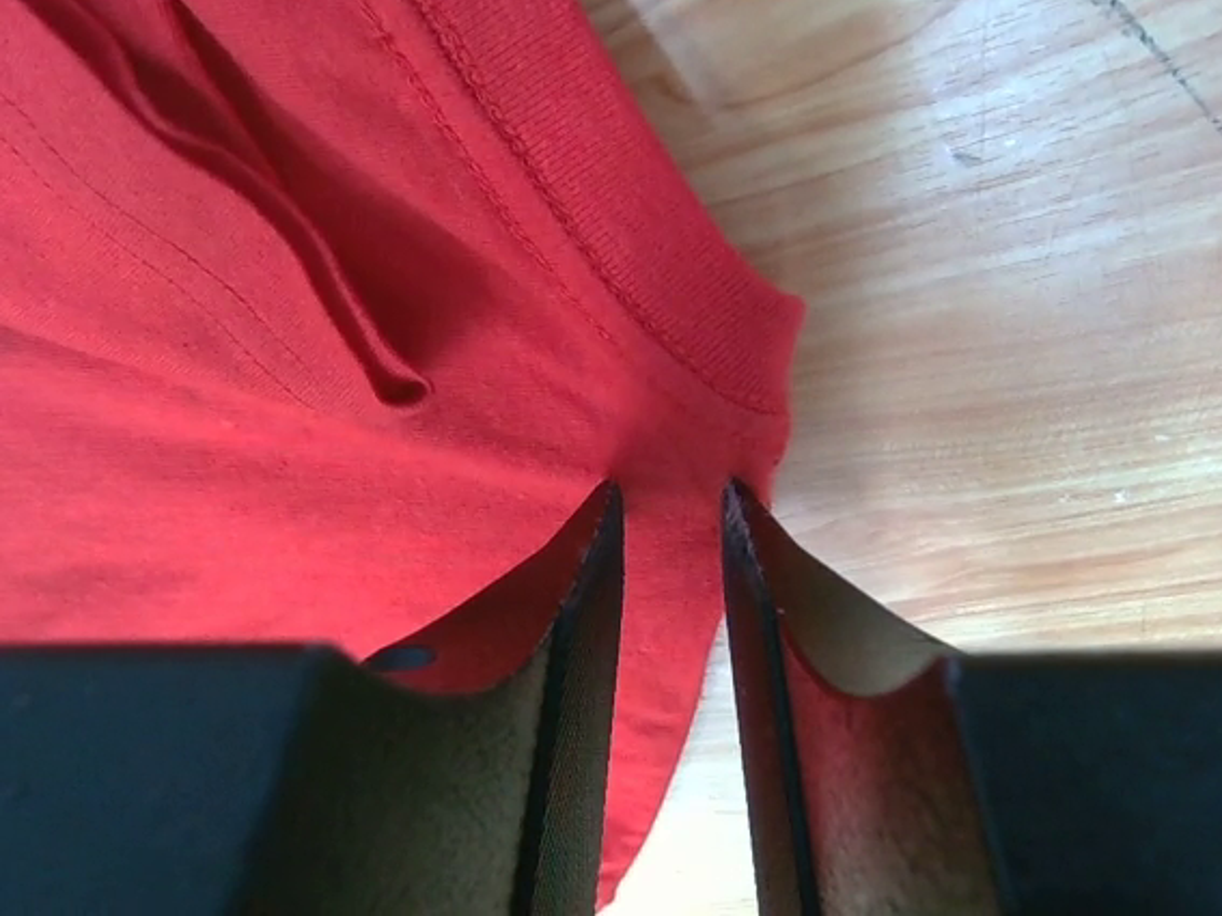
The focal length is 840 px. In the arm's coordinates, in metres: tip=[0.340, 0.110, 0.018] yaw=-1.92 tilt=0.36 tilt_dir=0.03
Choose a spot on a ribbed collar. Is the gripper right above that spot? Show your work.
Ribbed collar: at (582, 184)
Going straight down, the gripper lands at: (675, 503)
Gap right in the picture: about -0.014 m
Gap up in the picture: about 0.058 m
Picture right, in the arm's axes = (cos(yaw), sin(yaw)) = (cos(-1.92), sin(-1.92)) = (-0.342, -0.940)
Picture up, in the arm's axes = (-sin(yaw), cos(yaw)) = (0.940, -0.342)
Move = gap right * picture right + gap up * picture up = -0.014 * (-0.342, -0.940) + 0.058 * (0.940, -0.342) = (0.059, -0.007) m
New position = tip + move = (0.340, 0.110) + (0.059, -0.007) = (0.399, 0.103) m
Distance to move = sqrt(0.059^2 + (-0.007)^2) = 0.059 m
Lined up (within 0.02 m)? 0.059 >= 0.02, so no
